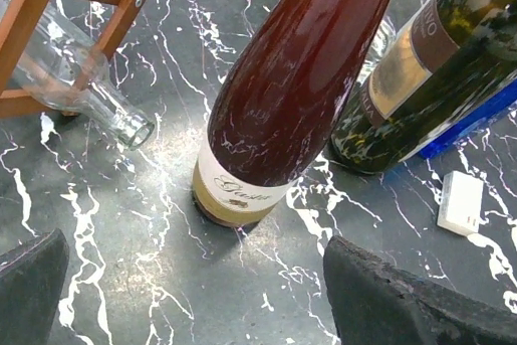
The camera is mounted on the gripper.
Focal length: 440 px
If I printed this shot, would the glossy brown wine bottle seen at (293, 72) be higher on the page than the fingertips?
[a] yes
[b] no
[a]
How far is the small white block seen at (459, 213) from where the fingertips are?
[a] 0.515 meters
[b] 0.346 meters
[b]
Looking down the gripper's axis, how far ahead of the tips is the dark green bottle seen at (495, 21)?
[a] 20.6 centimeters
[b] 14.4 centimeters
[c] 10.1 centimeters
[b]
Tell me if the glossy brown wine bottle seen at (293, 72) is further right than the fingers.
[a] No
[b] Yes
[b]
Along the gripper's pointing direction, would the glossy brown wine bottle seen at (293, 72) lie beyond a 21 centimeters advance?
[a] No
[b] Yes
[a]
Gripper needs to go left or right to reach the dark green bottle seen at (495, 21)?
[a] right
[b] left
[a]
